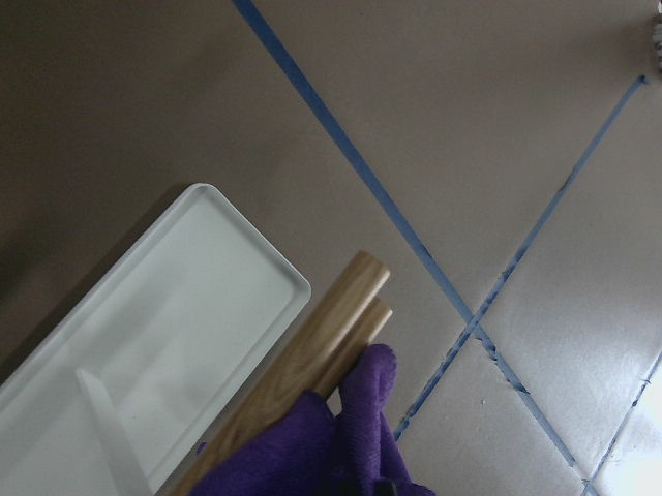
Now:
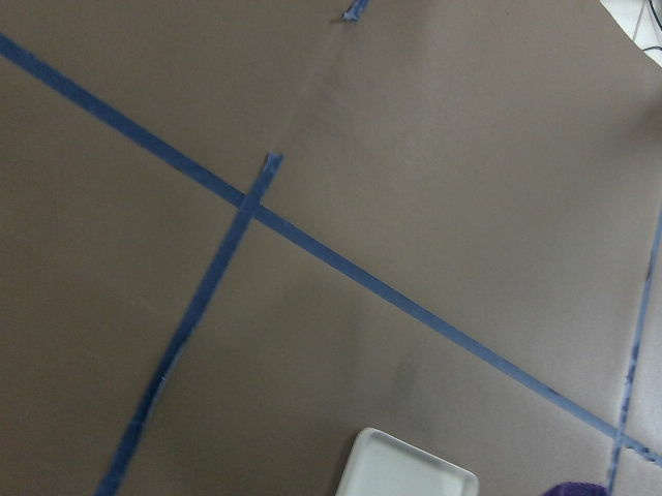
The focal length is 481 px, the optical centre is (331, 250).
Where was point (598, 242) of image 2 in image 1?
[529, 128]
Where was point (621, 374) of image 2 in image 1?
[499, 268]
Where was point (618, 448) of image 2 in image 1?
[467, 334]
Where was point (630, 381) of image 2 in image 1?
[504, 278]
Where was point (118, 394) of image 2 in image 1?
out of view
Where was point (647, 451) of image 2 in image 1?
[493, 349]
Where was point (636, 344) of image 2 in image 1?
[524, 247]
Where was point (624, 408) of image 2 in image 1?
[488, 300]
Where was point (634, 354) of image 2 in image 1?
[518, 256]
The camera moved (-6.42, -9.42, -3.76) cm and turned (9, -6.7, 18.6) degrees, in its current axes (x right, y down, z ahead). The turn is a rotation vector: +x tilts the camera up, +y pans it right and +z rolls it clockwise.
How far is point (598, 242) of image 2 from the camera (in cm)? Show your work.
Match in image 1: (529, 128)
Lens distortion: small
Corrected for the turn = (529, 128) rotated by (-9, 6.7, -18.6) degrees = (549, 135)
Shift in y = 135 − 242 = -107 px
Pixels from centre = 135 − 250 = -115 px
Depth = (focal length × move down − pixels from centre × move ahead) / shift = (481 × (-9.42) − (-115) × (-3.76)) / (-107) = (-4531.02 − 432.4) / (-107) = -4963.42 / (-107) = 46.4 cm
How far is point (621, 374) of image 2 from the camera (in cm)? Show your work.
Match in image 1: (499, 268)
Lens distortion: small
Corrected for the turn = (499, 268) rotated by (-9, 6.7, -18.6) degrees = (575, 278)
Shift in y = 278 − 374 = -96 px
Pixels from centre = 278 − 250 = 28 px
Depth = (focal length × move down − pixels from centre × move ahead) / shift = (481 × (-9.42) − 28 × (-3.76)) / (-96) = (-4531.02 − (-105.28)) / (-96) = -4425.74 / (-96) = 46.1 cm
